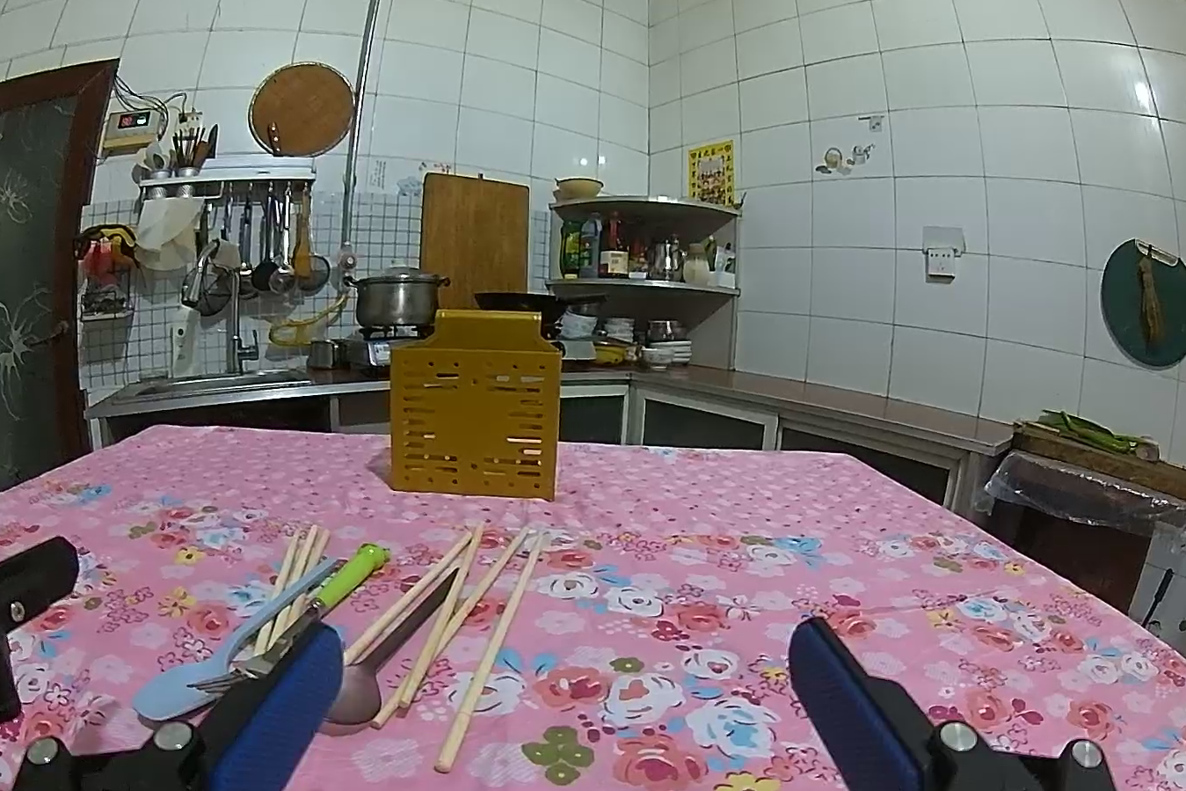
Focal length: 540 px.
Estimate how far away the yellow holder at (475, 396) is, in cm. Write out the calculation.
Physical size: about 14.9 cm
Edge pixels: (391, 400), (559, 406)
Apparent size = sqrt((559 - 391)^2 + (406 - 400)^2) = 168 px
Depth = focal length * physical size / apparent size = 540 * 14.9 / 168 = 47.9 cm
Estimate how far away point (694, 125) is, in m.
1.956
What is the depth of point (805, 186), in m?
1.604
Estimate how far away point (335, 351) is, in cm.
154.6
